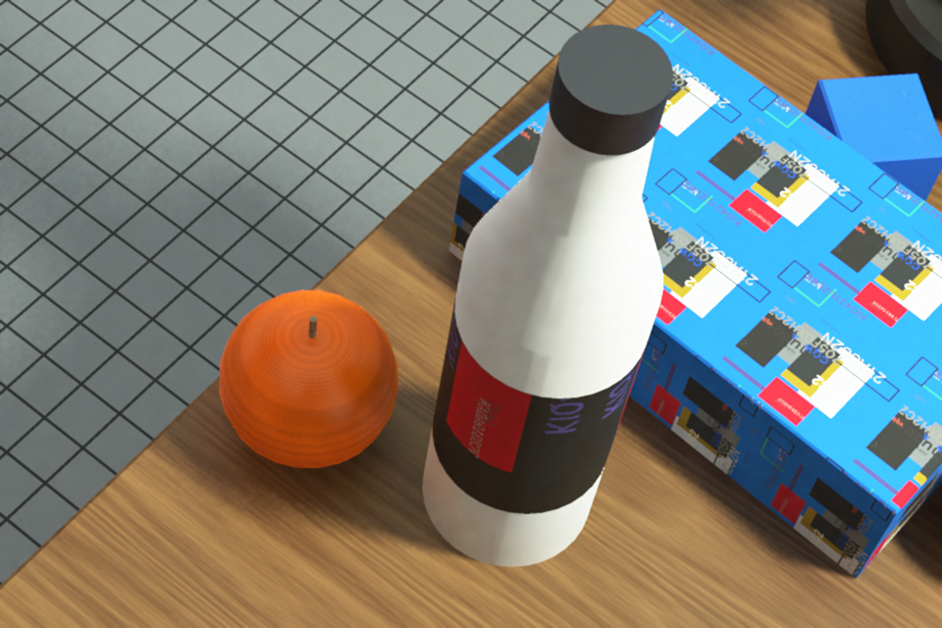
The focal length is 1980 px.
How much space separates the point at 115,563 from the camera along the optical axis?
67.1cm

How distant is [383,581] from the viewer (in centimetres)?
67.8

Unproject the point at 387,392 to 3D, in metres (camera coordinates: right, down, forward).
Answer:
(-0.028, 0.027, 0.672)

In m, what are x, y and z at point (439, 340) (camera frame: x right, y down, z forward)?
(-0.012, 0.010, 0.733)

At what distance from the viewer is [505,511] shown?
2.140ft

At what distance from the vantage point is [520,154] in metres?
0.72

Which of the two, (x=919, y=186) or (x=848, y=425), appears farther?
(x=919, y=186)

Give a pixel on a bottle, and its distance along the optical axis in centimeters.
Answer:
(552, 314), 56.2 centimeters

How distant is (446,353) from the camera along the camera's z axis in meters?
0.62

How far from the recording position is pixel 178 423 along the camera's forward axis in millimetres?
703

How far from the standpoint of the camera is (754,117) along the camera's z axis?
2.432ft

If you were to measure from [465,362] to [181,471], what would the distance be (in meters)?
0.14

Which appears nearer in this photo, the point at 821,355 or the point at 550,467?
the point at 550,467

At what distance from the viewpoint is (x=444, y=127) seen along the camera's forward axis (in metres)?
1.58

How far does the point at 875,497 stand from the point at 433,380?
16.6 cm

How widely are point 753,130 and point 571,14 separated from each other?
0.94m

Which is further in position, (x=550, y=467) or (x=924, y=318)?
(x=924, y=318)

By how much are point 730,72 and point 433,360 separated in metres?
0.16
